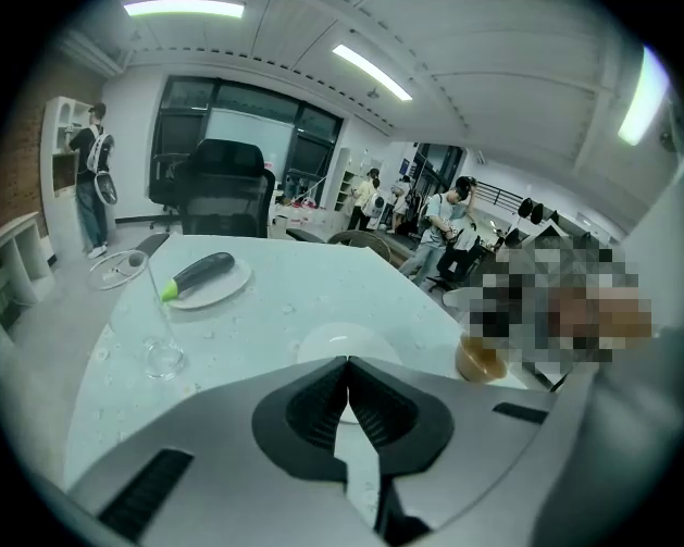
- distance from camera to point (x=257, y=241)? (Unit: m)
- 0.465 metres, roughly.
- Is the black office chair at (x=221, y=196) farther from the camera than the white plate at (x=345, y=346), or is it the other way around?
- The black office chair is farther.
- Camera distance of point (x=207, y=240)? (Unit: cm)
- It's about 38.2 centimetres away.
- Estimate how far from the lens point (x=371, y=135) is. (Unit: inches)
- Somewhere near 120.5 inches.
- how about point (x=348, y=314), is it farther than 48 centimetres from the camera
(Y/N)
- N
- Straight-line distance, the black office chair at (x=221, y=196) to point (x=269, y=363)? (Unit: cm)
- Roughly 84.1 centimetres in a straight line.
